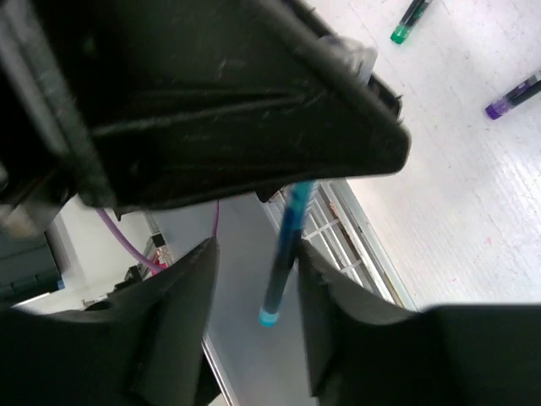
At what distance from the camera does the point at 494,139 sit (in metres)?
0.205

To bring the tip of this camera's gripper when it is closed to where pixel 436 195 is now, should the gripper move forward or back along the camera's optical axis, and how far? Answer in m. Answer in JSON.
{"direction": "forward", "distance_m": 0.095}

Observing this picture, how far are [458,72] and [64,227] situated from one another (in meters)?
2.290

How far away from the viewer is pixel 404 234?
27.5 cm

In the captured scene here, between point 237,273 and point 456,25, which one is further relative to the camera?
point 237,273

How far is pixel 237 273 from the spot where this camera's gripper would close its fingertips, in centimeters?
40.2

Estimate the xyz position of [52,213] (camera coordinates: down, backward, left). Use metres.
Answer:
(0.001, -0.078, 0.052)

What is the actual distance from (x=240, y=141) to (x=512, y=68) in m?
0.191

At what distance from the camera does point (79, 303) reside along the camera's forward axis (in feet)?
6.366

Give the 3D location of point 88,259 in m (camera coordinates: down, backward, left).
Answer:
(0.315, -2.029, 1.126)

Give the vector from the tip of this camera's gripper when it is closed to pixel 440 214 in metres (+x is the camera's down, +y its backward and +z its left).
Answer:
(-0.012, -0.096, -0.133)

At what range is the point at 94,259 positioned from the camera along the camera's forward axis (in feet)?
6.702

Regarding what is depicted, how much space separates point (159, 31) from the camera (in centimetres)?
6.9

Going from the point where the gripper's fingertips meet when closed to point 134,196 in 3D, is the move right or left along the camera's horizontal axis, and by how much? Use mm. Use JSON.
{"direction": "left", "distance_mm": 29}

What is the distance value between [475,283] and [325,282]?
0.202m

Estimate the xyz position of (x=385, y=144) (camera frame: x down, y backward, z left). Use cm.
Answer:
(-1.7, -8.7, -3.0)

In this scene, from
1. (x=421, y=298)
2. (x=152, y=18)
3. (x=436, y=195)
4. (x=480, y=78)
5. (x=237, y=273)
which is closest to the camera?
(x=152, y=18)

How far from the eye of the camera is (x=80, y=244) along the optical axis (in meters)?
2.033

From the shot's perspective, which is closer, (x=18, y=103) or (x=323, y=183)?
(x=18, y=103)

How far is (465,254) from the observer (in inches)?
9.43

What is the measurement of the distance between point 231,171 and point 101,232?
2.288 metres

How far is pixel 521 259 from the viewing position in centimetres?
21.2

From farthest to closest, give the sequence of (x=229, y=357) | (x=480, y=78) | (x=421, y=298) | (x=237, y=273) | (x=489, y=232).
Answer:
1. (x=229, y=357)
2. (x=237, y=273)
3. (x=421, y=298)
4. (x=489, y=232)
5. (x=480, y=78)

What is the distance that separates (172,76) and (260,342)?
0.527 metres

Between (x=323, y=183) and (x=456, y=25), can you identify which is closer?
(x=456, y=25)

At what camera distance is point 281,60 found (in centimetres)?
7.3

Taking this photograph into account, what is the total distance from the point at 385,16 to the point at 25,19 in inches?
9.53
